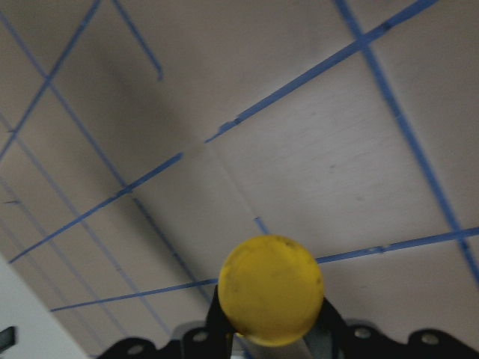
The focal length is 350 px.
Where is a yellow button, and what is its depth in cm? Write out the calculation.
Location: (270, 286)
Edge pixels: (236, 248), (307, 331)
Size in the image = √((307 - 236)² + (331 - 248)²) = 109 px
True size ≈ 4.0 cm
Depth = focal length × true size / size in the image = 350 × 4.0 / 109 = 12.8 cm
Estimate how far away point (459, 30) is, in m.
0.291
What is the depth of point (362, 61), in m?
0.334
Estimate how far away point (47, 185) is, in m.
0.720
